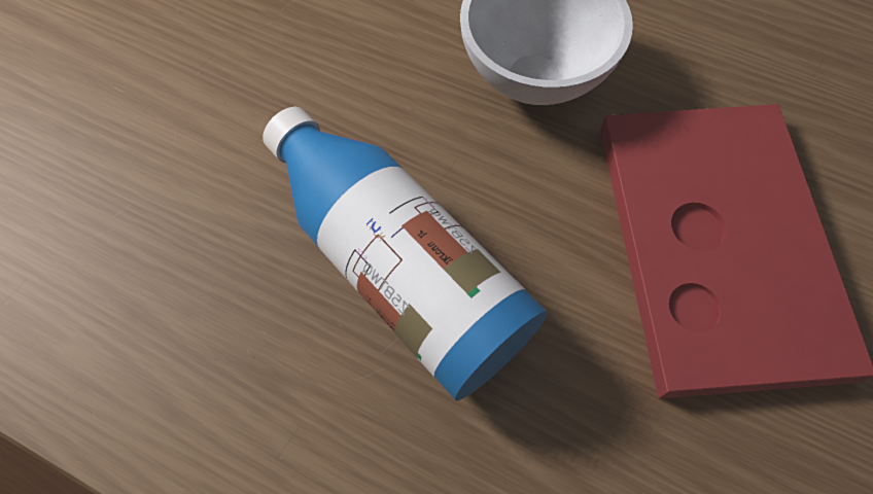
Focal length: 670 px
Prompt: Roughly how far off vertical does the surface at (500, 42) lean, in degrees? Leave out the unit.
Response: 41

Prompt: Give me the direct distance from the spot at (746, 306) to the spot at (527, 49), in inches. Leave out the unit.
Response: 8.3

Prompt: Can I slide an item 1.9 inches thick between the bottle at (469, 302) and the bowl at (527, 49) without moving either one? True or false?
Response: true

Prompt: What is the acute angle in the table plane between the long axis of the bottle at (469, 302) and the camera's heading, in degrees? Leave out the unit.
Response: 41

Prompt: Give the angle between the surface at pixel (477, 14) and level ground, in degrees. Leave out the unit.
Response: 72

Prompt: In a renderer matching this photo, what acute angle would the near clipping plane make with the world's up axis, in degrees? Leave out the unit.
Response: 65

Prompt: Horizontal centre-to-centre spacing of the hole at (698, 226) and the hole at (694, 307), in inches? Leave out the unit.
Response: 1.9

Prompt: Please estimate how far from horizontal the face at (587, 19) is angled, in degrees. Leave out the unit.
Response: 61

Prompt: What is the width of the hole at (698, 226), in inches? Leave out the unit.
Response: 1.2

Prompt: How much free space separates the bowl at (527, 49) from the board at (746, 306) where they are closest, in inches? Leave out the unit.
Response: 0.7

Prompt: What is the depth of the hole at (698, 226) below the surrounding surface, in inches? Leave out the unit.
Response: 0.2

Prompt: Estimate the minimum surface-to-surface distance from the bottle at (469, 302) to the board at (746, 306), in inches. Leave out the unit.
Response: 2.3

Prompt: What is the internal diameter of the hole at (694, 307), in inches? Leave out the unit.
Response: 1.1

